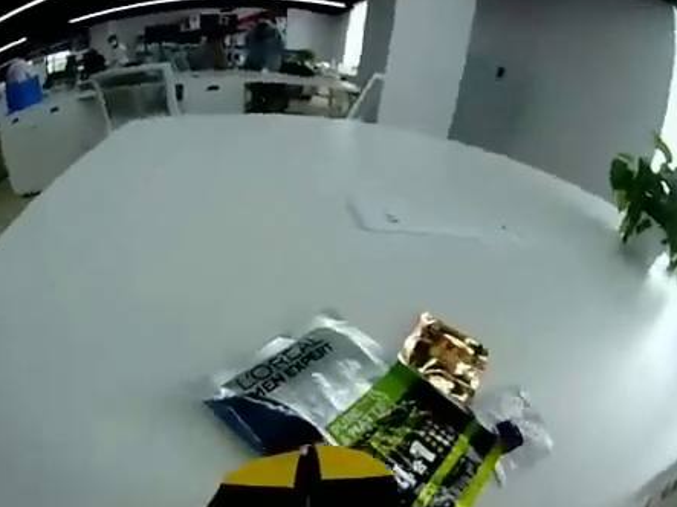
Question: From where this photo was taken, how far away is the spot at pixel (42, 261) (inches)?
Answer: That's 8.1 inches.

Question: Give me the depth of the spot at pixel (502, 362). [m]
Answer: About 0.218 meters from the camera.

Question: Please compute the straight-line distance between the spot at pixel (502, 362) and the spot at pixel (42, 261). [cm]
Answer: It comes to 41.1 centimeters.

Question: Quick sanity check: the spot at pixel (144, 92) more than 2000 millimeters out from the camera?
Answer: no

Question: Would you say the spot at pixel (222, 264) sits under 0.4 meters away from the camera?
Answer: yes

